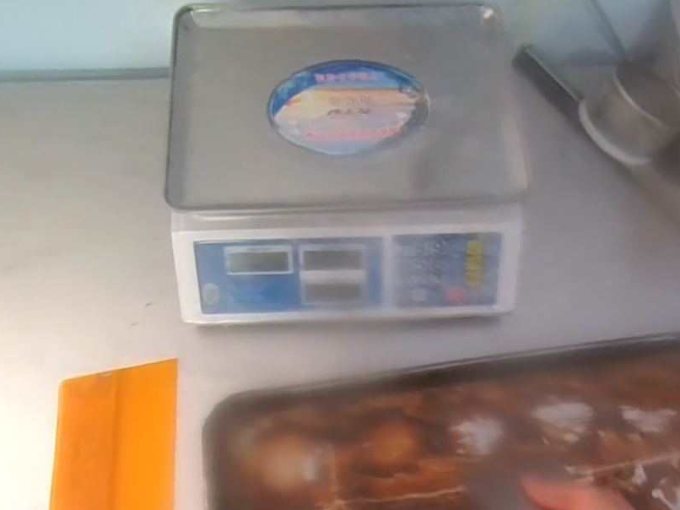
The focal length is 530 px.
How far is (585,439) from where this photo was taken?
20.25 inches

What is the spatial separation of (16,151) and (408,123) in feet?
1.385

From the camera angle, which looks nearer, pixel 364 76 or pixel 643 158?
pixel 364 76

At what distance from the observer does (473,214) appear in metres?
0.499

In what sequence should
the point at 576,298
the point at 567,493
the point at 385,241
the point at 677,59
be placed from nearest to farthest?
the point at 567,493, the point at 385,241, the point at 677,59, the point at 576,298

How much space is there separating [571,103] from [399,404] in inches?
16.26

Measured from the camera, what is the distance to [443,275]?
514mm

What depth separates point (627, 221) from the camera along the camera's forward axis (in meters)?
0.642

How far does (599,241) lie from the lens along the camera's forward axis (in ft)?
2.158

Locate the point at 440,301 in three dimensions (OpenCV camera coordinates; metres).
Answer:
(0.100, 0.047, 0.524)

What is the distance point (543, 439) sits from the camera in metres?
0.509

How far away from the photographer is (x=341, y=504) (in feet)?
1.645

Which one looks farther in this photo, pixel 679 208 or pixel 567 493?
pixel 679 208

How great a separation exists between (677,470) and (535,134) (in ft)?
1.310

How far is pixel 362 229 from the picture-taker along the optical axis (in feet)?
1.652

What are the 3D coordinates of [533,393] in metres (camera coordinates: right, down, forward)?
(0.196, 0.140, 0.528)

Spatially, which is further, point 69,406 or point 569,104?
point 569,104

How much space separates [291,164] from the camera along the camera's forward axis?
1.665ft

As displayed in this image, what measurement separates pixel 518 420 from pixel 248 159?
368 millimetres

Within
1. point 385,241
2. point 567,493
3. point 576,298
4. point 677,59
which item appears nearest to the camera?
point 567,493

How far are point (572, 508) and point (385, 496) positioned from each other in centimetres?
17.0

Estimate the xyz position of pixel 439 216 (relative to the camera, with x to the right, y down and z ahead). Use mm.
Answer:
(95, -36, 502)

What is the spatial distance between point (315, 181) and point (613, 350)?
0.354m
